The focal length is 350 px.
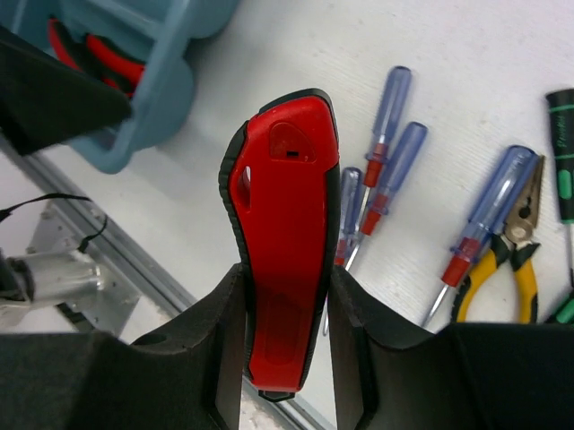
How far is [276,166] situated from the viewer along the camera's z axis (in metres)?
0.104

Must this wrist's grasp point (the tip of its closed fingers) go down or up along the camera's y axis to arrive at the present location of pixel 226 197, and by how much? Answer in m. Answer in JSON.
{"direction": "up", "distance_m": 0.030}

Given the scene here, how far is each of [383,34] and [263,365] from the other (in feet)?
0.963

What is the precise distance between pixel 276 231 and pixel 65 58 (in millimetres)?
425

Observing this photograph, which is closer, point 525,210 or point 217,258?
point 525,210

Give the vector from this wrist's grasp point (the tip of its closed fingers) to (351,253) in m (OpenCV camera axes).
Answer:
(0.056, 0.010, 0.172)

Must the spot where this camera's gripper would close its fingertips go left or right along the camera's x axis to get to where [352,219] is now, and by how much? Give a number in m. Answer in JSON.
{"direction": "right", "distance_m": 0.057}

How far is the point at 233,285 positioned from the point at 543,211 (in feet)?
0.869

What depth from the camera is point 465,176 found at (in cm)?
29.0

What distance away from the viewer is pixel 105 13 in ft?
1.345

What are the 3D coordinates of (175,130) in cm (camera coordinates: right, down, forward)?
(-12.2, -9.1, 36.8)

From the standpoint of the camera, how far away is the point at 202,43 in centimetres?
38.9

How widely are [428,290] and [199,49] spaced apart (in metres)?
0.345

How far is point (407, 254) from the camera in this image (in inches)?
12.23

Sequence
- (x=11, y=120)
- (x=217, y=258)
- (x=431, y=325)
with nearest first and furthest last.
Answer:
(x=11, y=120)
(x=431, y=325)
(x=217, y=258)

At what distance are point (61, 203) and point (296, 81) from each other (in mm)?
369

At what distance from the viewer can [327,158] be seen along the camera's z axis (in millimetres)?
103

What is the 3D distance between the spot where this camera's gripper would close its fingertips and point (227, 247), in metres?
0.246

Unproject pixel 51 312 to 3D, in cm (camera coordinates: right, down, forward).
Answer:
(-34.5, 13.6, 50.2)

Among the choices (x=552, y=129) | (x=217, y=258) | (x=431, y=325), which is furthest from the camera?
(x=217, y=258)

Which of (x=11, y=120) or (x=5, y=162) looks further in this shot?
(x=5, y=162)

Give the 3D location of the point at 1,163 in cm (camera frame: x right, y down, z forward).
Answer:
(-44.7, -8.3, 53.8)

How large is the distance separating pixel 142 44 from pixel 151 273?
26.6 cm

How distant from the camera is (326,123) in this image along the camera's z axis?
9.9cm

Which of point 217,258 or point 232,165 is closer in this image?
point 232,165

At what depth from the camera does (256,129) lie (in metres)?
0.099

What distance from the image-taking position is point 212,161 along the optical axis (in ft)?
1.276
